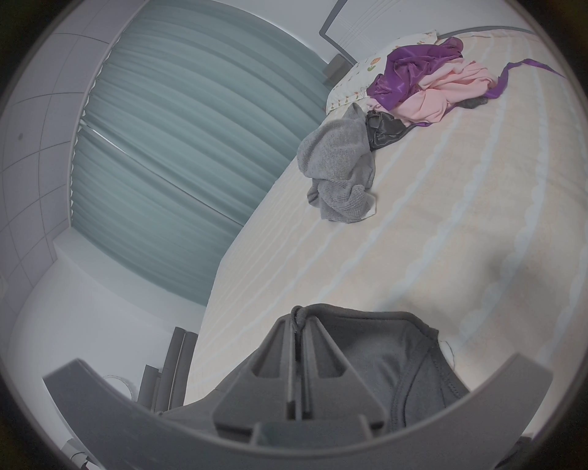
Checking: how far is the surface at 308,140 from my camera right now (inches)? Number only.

11.5

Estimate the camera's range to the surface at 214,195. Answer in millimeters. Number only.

1393

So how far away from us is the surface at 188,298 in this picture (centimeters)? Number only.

203.3

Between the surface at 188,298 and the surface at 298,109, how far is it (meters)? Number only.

2.776

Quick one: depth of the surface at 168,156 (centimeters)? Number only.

112.9

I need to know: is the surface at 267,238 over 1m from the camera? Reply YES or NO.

NO

